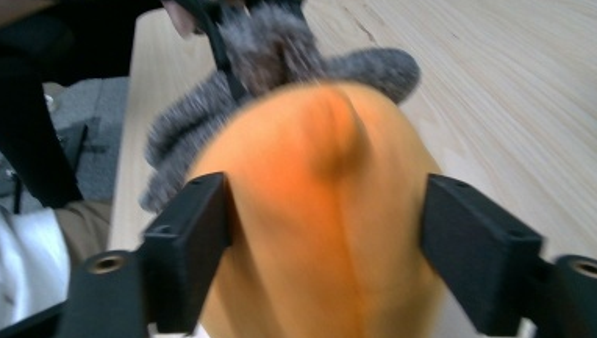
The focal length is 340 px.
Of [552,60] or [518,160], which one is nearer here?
[518,160]

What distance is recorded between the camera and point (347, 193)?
0.09 m

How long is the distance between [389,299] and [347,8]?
407 mm

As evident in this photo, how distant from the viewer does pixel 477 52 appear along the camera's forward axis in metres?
0.34

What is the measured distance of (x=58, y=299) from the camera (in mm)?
280

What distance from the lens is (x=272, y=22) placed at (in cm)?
13.5

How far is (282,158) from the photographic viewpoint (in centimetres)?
8.9

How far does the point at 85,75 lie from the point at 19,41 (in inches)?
44.22

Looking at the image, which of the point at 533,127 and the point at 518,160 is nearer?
the point at 518,160

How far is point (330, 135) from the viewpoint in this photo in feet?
0.29

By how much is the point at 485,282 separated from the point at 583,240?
0.18 meters

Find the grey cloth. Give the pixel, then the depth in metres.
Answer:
(272, 53), 0.133 metres

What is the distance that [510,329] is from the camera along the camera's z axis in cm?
7.1

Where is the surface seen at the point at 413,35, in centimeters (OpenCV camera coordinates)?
(12.4, -14.5, 37.0)

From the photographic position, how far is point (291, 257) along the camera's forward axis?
9.0cm

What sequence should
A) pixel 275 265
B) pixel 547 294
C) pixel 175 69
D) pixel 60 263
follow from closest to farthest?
1. pixel 547 294
2. pixel 275 265
3. pixel 60 263
4. pixel 175 69

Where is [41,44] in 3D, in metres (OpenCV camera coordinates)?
(-0.253, -0.122, 0.326)

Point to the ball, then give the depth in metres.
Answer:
(319, 218), 0.090 metres

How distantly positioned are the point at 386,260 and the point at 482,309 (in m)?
0.03
